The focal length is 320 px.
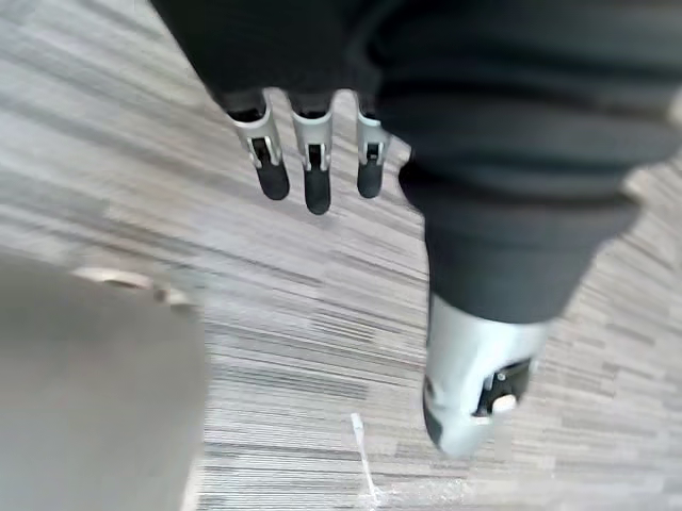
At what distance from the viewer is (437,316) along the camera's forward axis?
0.071m

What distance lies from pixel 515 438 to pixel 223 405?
2.351ft

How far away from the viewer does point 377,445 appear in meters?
0.642

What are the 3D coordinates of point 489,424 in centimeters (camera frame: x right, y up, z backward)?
(3.2, -3.7, -7.5)

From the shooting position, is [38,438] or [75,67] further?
[75,67]

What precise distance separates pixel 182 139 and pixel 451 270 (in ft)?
1.564

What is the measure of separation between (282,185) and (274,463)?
552 millimetres

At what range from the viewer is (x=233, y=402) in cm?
52.6

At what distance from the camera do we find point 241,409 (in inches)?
20.90

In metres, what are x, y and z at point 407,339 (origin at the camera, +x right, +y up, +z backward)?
(0.110, -0.146, -0.627)

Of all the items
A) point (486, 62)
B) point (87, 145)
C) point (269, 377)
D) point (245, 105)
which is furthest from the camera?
point (269, 377)

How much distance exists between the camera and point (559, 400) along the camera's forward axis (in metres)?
0.901

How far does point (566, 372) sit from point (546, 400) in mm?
115

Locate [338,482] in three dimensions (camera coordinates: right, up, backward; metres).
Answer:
(-0.024, -0.407, -0.601)

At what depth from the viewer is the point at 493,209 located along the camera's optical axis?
0.176 feet

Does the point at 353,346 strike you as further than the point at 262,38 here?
Yes

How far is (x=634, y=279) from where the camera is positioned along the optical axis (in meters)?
1.123

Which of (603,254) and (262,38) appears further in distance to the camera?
(603,254)

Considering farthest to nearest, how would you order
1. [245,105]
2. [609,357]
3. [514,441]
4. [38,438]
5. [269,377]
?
[609,357] → [514,441] → [269,377] → [38,438] → [245,105]

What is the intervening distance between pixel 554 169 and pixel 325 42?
0.154ft

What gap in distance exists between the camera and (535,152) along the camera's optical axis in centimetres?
4.9

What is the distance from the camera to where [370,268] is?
557mm
